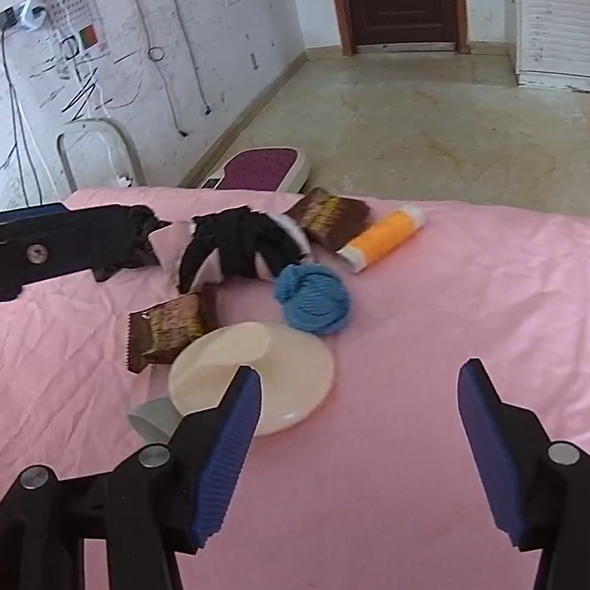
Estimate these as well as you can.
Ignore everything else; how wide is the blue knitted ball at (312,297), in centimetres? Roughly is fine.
My estimate is 4 centimetres.

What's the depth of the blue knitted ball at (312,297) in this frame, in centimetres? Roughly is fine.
It's 20 centimetres away.

